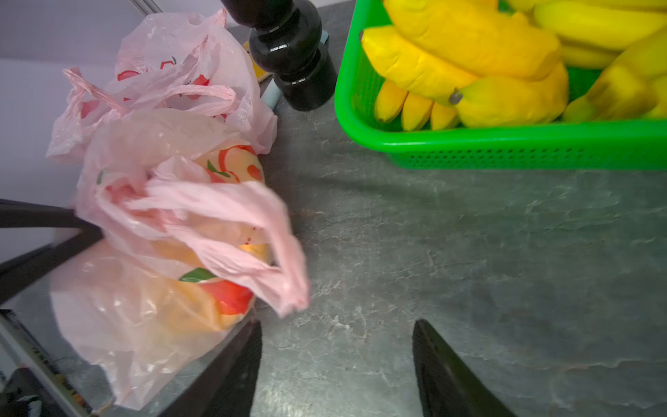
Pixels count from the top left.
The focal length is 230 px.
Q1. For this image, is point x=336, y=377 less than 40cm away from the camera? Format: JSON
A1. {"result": true}

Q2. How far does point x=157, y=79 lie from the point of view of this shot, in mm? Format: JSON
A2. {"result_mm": 477}

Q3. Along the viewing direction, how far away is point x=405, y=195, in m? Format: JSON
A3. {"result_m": 0.265}

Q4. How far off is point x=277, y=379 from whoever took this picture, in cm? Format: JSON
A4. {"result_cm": 23.9}

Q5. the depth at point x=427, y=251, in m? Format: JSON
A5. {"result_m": 0.236}

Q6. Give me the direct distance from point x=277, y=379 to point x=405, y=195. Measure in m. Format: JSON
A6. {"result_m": 0.226}

